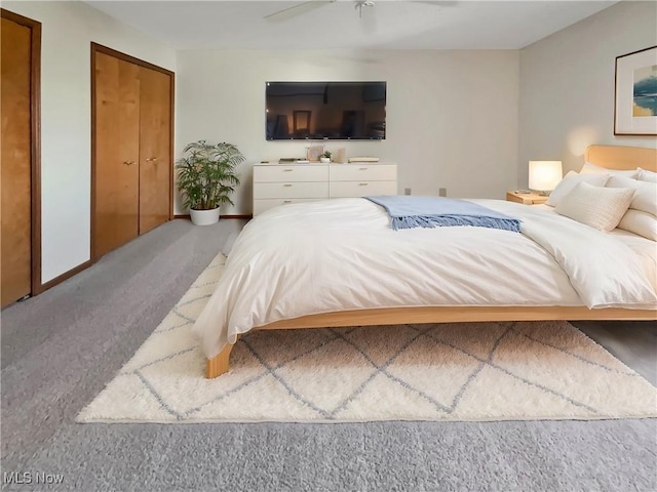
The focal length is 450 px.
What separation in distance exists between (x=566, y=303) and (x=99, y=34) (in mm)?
4175

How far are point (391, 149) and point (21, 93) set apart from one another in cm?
429

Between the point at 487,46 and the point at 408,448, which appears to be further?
the point at 487,46

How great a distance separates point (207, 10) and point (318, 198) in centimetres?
240

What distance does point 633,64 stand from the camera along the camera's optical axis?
12.1ft

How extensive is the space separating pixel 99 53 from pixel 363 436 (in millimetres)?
3937

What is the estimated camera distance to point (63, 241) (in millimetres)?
3445

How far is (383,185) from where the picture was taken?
18.6 feet

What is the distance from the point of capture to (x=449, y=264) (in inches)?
81.0

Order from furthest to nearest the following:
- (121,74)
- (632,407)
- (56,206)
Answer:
(121,74), (56,206), (632,407)

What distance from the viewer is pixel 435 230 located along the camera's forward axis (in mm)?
2293

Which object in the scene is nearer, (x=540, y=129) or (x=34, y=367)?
(x=34, y=367)

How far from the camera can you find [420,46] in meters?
5.71

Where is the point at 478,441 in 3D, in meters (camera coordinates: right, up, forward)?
(0.53, -0.69, 1.58)

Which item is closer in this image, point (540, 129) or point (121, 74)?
point (121, 74)

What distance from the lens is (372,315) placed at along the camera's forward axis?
2.06m

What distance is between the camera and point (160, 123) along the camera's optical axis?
213 inches

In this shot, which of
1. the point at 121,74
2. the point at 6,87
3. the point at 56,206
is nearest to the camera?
the point at 6,87

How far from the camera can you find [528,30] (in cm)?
488

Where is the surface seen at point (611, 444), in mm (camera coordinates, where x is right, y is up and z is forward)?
(988, -694, 1571)

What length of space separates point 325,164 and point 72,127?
2.88 m

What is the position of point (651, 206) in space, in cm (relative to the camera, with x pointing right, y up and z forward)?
(184, 22, 256)

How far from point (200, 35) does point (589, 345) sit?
4872mm
